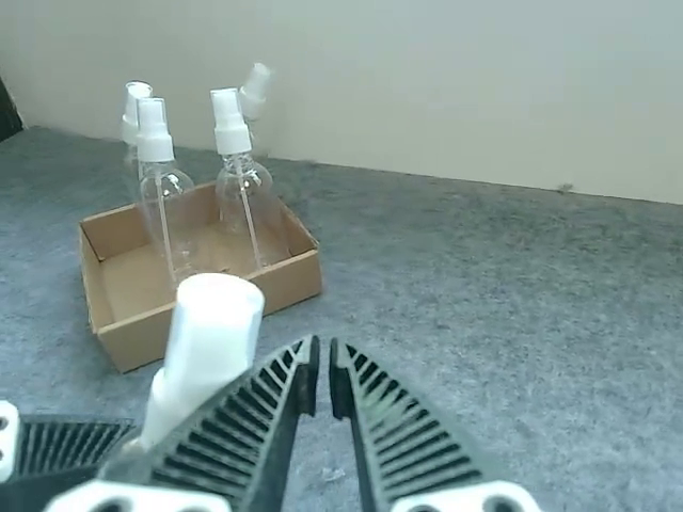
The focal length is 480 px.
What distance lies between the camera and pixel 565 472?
0.813 ft

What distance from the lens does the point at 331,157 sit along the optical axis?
1.738 feet

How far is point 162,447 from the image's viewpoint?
0.084 m

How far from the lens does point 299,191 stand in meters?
0.494

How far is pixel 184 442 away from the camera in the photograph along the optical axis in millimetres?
85

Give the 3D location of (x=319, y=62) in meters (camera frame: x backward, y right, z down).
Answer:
(-0.470, -0.033, -0.190)

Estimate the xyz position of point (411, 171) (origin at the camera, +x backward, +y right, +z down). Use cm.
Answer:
(-50.5, 6.1, -9.0)

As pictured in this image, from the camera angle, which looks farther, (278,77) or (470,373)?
(278,77)

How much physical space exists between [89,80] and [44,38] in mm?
68

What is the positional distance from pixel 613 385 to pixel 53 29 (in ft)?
2.197

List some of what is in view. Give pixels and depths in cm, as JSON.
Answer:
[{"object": "box", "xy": [132, 337], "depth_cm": 30.5}]

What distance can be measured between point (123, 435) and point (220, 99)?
0.225 metres

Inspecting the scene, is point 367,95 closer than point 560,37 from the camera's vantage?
No

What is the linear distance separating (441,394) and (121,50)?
0.515 meters

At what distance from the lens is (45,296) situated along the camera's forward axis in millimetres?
390

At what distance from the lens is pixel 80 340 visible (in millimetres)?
347

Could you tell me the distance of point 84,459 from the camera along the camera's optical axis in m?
0.139
